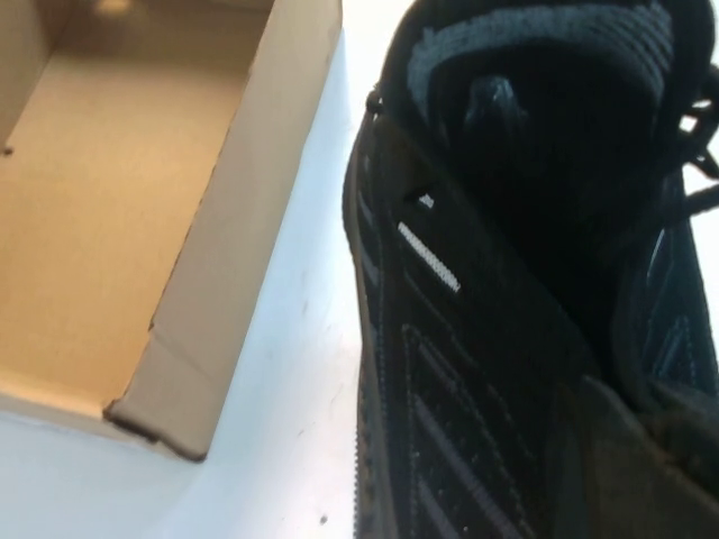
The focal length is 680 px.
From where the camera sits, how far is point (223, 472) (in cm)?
36.8

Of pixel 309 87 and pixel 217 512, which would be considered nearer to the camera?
pixel 217 512

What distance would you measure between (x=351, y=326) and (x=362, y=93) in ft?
0.56

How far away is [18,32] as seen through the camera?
17.96 inches

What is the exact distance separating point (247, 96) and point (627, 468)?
0.29 metres

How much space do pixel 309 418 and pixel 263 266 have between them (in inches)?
3.80

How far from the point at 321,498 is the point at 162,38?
332mm

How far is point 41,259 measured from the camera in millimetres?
420

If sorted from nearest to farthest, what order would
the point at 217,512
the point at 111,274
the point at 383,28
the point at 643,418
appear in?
1. the point at 643,418
2. the point at 217,512
3. the point at 111,274
4. the point at 383,28

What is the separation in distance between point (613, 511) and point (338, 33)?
46.0 centimetres

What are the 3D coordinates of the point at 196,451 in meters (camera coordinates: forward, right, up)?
(0.362, -0.084, -0.089)

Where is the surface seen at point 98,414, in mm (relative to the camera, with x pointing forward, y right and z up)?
(266, -100, -51)

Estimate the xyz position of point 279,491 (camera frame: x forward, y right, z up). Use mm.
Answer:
(361, -40, -109)

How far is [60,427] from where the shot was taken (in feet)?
1.25

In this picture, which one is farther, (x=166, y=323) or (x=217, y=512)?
(x=217, y=512)

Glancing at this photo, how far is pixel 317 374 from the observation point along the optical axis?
0.39 metres

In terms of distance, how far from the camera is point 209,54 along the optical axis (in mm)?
474

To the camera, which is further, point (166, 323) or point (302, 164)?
point (302, 164)

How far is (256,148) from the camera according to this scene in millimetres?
358

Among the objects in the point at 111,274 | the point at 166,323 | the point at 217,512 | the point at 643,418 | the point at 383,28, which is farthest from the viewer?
the point at 383,28

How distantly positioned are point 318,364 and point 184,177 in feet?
0.50

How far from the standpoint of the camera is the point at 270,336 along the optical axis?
0.40 m

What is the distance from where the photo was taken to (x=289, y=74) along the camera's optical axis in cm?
38.7
